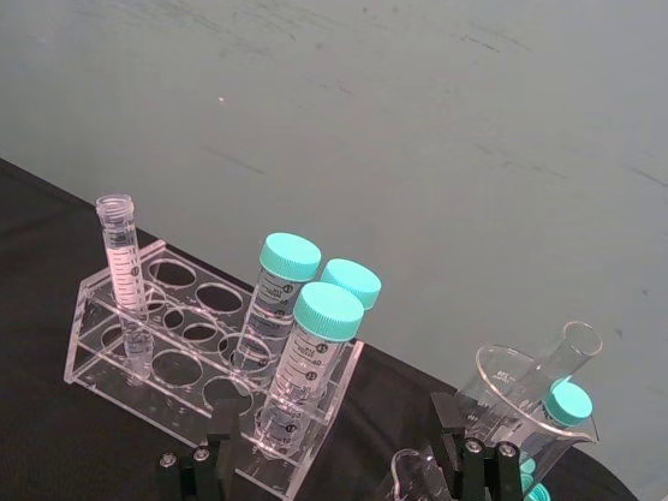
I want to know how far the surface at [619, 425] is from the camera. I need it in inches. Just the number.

30.7

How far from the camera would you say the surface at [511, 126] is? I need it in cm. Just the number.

65.6

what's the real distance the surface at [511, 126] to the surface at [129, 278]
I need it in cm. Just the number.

56.9

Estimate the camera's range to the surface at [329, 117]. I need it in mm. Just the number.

717

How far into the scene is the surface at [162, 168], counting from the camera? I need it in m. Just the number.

0.818

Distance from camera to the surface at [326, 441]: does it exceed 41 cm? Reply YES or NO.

NO

